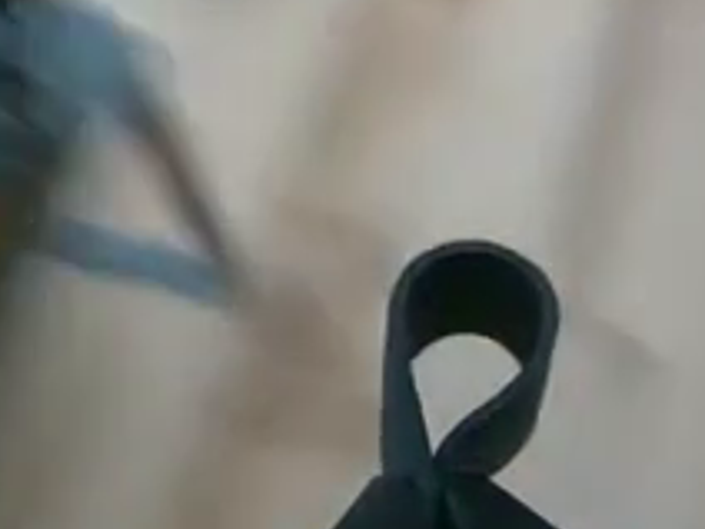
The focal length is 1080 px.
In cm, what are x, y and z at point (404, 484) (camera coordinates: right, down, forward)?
(0.5, 2.1, 10.1)

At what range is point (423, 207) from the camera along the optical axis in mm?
392

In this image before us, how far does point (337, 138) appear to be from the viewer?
1.347ft

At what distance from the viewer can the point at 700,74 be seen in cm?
40.5

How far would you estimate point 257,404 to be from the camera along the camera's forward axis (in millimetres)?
365

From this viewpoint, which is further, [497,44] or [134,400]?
[497,44]

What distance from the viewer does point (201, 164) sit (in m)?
0.413

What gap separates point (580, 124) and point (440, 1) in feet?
0.261

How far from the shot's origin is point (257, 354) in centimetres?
37.3

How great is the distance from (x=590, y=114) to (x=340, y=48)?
0.101m

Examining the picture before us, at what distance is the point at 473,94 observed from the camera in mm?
413

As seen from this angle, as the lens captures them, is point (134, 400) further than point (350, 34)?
No

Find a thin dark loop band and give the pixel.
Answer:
[467, 344]

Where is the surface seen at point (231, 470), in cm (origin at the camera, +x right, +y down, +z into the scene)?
(-4.0, 6.9, 35.5)

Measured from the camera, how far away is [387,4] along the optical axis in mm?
437

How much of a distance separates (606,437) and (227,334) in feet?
0.438

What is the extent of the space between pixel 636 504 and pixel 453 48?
0.618 feet
